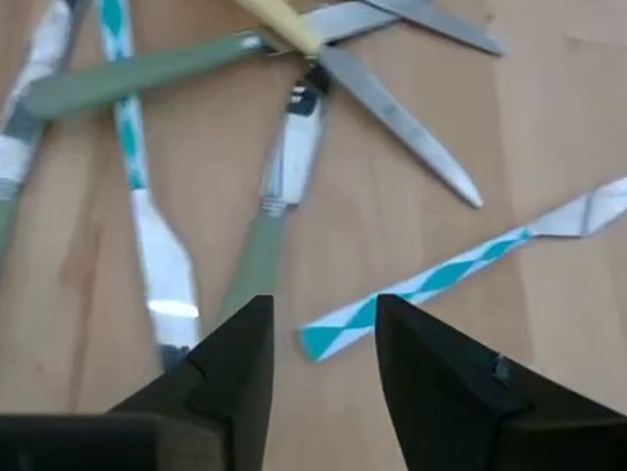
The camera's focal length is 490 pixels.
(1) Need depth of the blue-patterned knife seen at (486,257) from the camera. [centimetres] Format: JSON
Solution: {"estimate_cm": 22.1}
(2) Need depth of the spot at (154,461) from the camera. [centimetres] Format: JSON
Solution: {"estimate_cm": 3.5}
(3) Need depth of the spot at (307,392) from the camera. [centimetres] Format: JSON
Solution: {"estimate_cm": 19.4}
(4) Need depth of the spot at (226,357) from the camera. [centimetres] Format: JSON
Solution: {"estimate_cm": 7.3}
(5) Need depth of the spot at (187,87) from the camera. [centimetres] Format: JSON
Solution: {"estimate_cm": 22.2}
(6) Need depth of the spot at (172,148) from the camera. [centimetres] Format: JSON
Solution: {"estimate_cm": 21.2}
